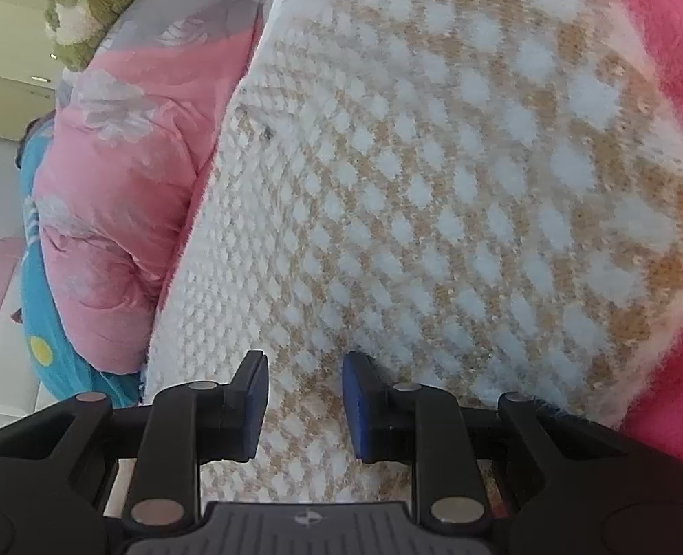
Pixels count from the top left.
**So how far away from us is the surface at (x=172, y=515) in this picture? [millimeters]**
approximately 57 millimeters

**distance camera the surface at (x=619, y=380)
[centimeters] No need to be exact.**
approximately 9 centimeters

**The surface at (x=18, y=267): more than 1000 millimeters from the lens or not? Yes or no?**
yes

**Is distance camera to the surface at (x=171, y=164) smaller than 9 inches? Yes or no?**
no

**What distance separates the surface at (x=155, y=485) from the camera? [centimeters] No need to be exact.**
approximately 6 centimeters

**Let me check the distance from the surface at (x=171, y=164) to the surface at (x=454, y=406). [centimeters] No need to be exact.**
approximately 54 centimeters

